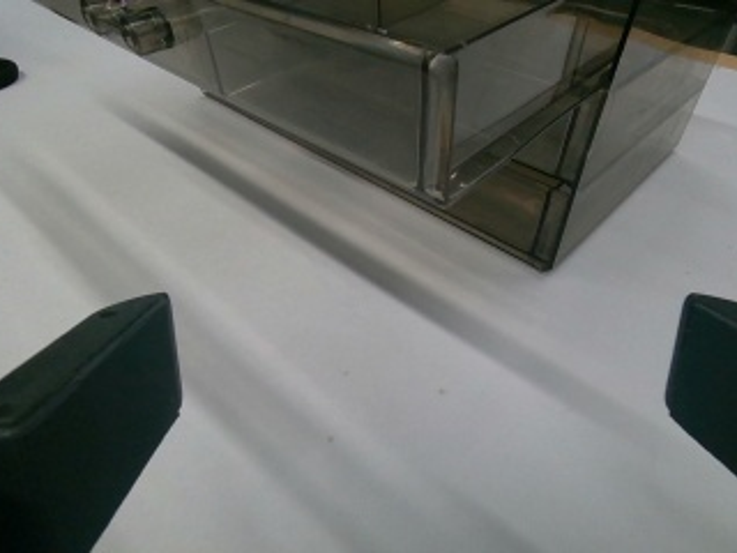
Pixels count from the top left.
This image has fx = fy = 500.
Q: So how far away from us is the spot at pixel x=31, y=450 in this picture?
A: 55 mm
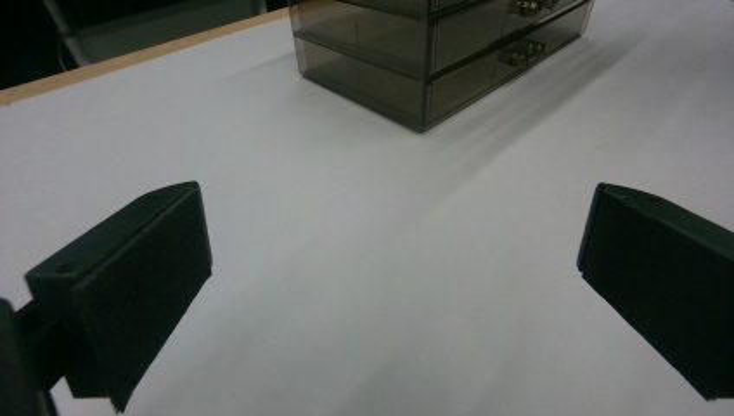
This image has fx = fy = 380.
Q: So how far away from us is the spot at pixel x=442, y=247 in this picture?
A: 175 mm
